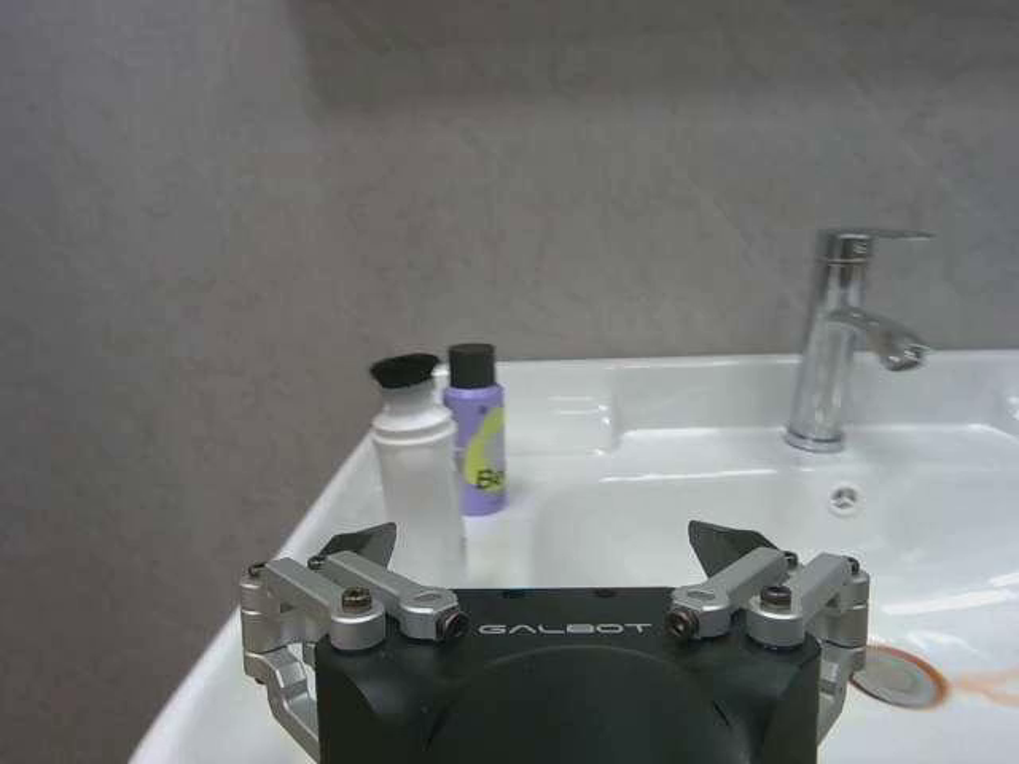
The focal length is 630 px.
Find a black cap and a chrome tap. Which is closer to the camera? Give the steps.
Black cap: at (405, 371), depth: about 28.1 cm
Chrome tap: at (835, 343), depth: about 51.7 cm
Compare the depths: 28.1 < 51.7
Closer: black cap
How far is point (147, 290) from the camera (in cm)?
60.5
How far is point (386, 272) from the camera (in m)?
0.60
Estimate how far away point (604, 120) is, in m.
0.56
